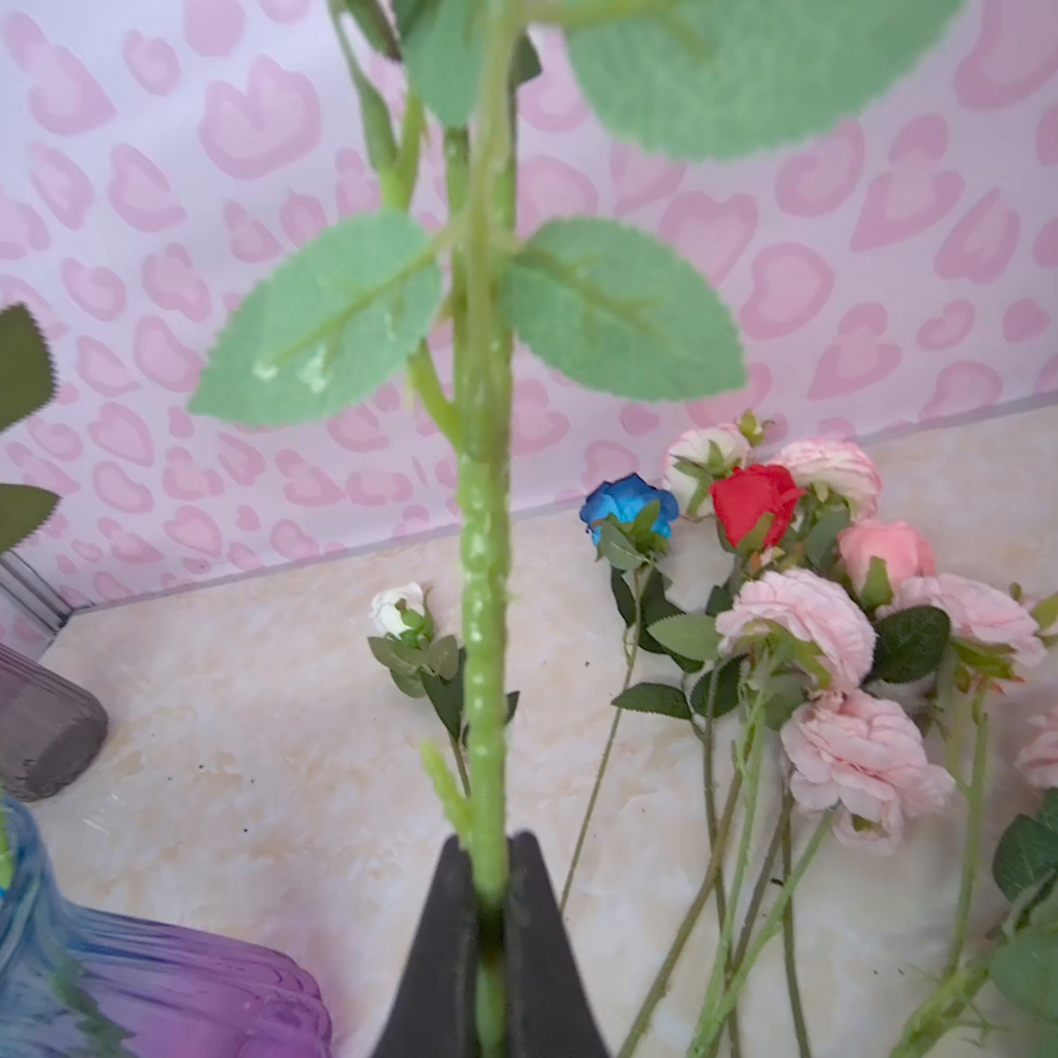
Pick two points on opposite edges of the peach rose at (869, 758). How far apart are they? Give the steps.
Actual size ≈ 6.4 cm
Endpoints: (810, 808), (913, 723)
Size in the image = √((913 - 810)² + (808 - 723)²) = 134 px
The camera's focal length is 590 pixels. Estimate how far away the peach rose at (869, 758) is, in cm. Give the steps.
Distance from the camera = focal length · actual size / size in the image = 590 · 6.4 / 134 = 28.2 cm
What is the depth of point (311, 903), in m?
0.394
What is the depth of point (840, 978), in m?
0.275
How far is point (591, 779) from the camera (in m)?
0.385
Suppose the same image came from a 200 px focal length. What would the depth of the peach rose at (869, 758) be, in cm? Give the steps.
Distance from the camera = focal length · actual size / size in the image = 200 · 6.4 / 134 = 9.6 cm
